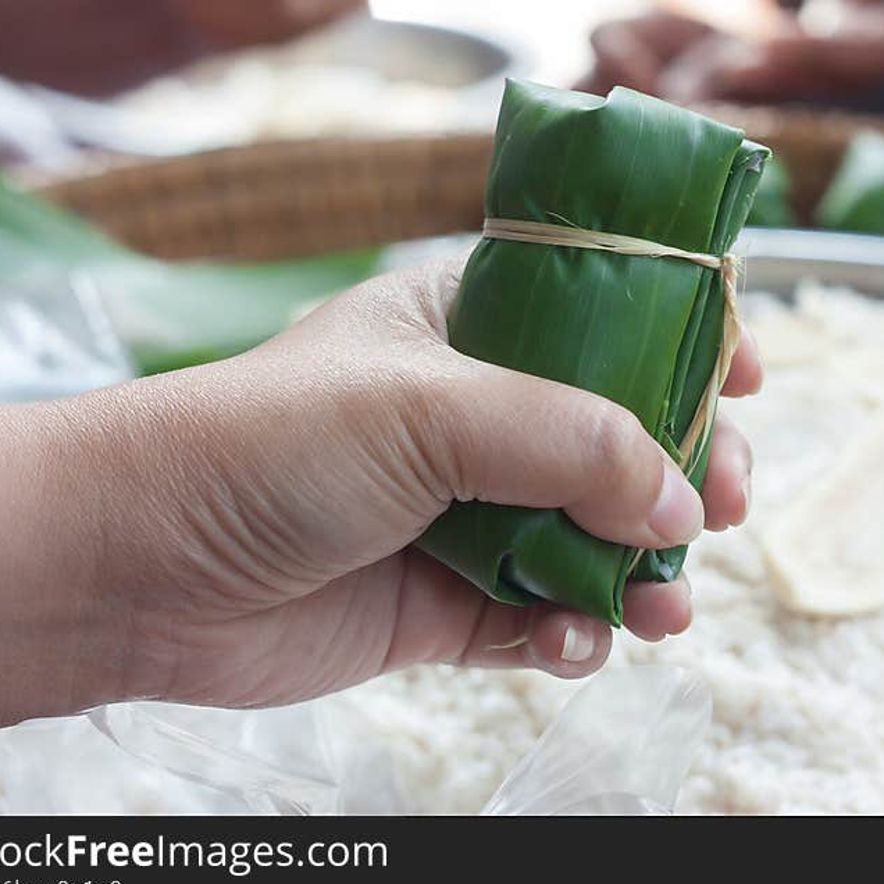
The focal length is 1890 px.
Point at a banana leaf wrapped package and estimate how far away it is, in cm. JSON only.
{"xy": [598, 310], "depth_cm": 40.1}
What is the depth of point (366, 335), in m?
0.416
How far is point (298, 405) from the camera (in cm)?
39.9
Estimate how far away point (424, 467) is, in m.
0.399
